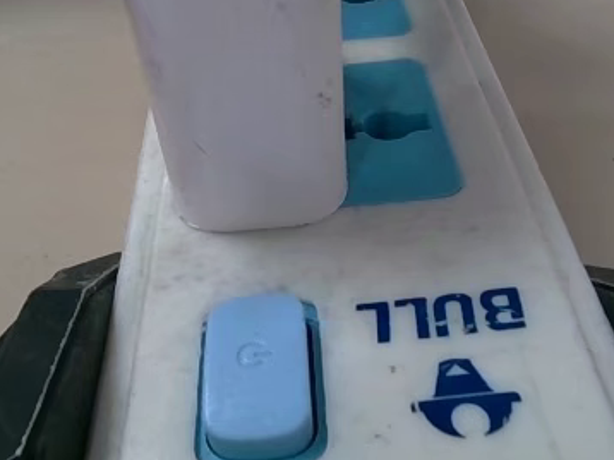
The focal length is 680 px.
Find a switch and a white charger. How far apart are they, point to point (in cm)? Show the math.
Switch: pixel (256, 380), depth: about 6.6 cm
White charger: pixel (234, 28), depth: about 6.9 cm
Difference in the image plane: about 3.5 cm
Depth difference = 6.9 - 6.6 = 0.3 cm
Total distance = sqrt(difference in the image plane^2 + depth difference^2) = sqrt(3.5^2 + 0.3^2) = 3.5 cm
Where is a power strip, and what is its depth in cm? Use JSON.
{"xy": [433, 320], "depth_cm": 7.3}
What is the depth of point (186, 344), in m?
0.073
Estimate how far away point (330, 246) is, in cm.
8.2
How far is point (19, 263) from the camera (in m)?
0.138
